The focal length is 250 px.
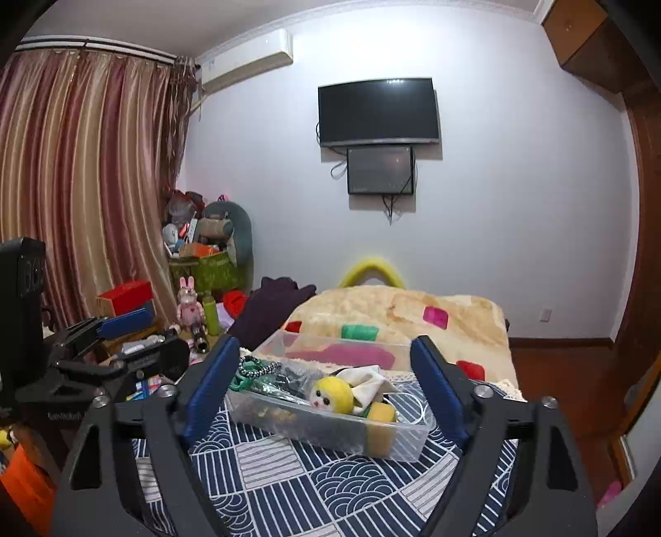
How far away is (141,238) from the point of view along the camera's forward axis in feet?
4.949

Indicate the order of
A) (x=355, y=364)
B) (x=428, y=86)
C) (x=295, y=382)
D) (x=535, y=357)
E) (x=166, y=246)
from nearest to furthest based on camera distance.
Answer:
(x=295, y=382) < (x=355, y=364) < (x=428, y=86) < (x=535, y=357) < (x=166, y=246)

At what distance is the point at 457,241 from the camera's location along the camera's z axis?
139.3cm

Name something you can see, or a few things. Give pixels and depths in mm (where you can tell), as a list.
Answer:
- clear plastic bin (331, 430)
- dark purple garment (269, 306): 893 mm
- white cloth (366, 382): 262 mm
- navy patterned cloth (314, 488): 202 mm
- cream blanket (397, 314): 757 mm
- green cord (240, 378)

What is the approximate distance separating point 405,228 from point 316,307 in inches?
36.35

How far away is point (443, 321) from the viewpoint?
732 millimetres

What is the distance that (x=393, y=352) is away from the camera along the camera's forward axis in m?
0.364

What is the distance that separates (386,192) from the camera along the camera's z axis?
1399 mm

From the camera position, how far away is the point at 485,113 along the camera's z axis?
42.75 inches

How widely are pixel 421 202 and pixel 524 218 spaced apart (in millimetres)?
692

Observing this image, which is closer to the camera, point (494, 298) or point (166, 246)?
point (494, 298)

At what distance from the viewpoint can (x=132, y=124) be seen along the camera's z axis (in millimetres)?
1270

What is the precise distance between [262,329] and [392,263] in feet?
3.355

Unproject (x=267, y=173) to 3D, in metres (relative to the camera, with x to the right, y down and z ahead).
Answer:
(-0.404, -0.723, 1.715)

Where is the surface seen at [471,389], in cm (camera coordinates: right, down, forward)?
(5.1, 3.9, 7.0)

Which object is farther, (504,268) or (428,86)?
(504,268)

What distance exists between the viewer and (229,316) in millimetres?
1196

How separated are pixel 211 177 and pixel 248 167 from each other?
1.335 feet
